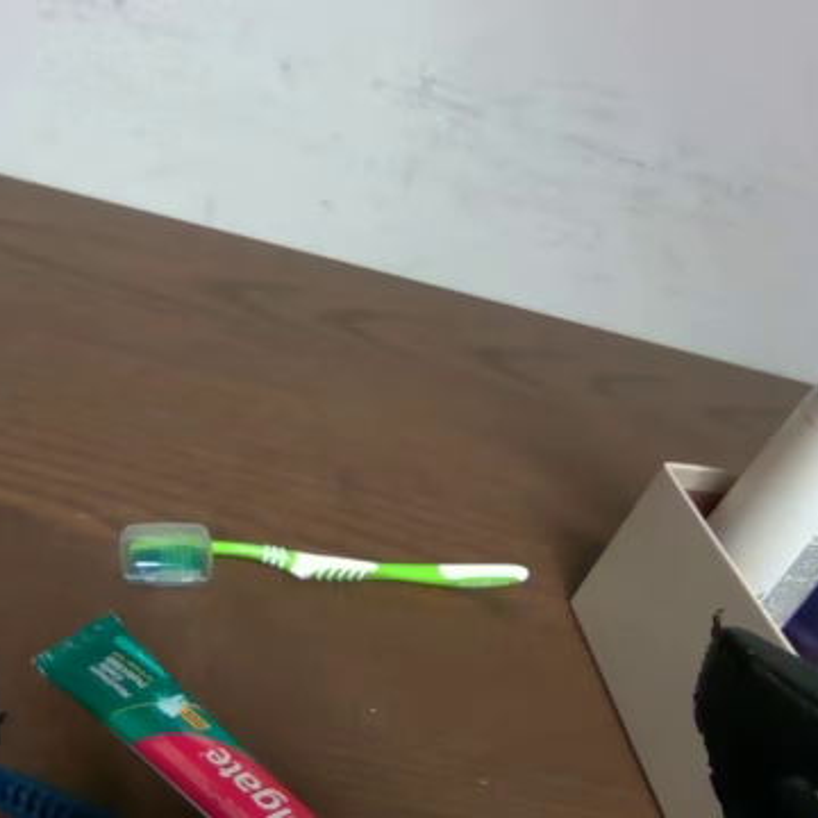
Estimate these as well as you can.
### If I push the red-green toothpaste tube from its left side, will it move away from the centre or toward the centre of the photo?
Toward the centre

### Which edge of the photo, right or left, is the red-green toothpaste tube farther from?
Right

